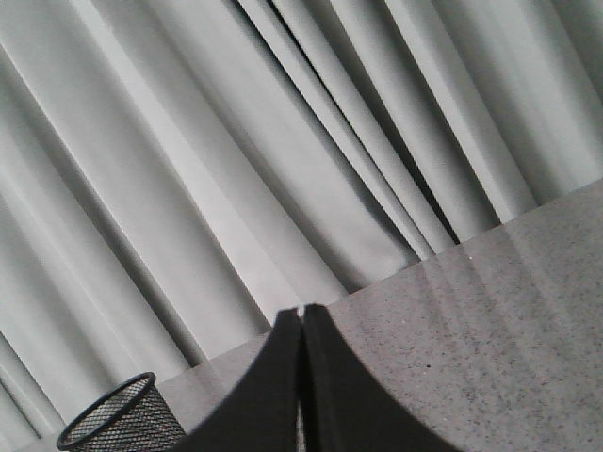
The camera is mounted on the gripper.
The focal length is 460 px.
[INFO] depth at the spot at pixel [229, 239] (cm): 68.1
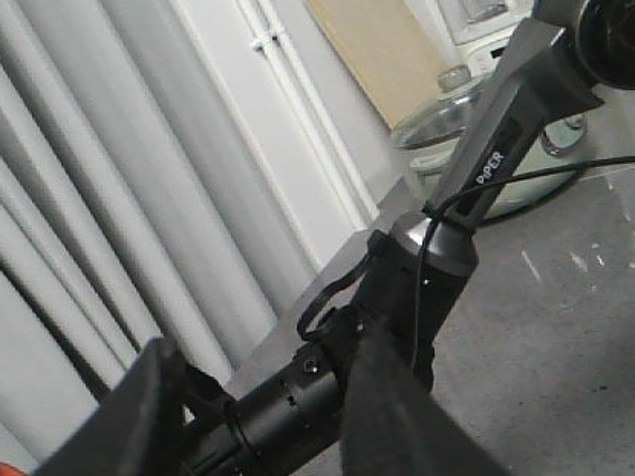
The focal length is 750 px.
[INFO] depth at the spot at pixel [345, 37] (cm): 133.7
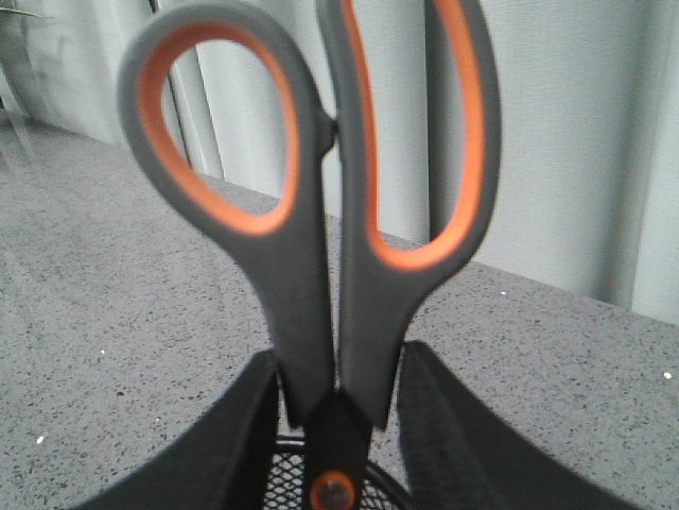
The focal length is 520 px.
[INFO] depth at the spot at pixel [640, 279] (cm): 35.0
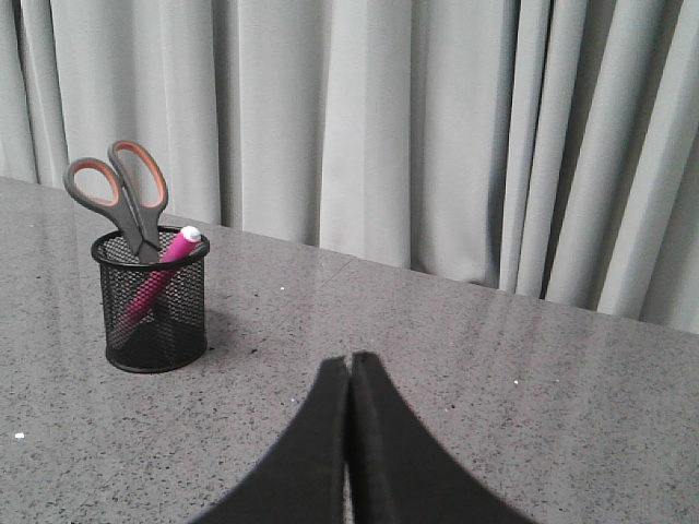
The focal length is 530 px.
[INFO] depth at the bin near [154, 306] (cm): 42.7
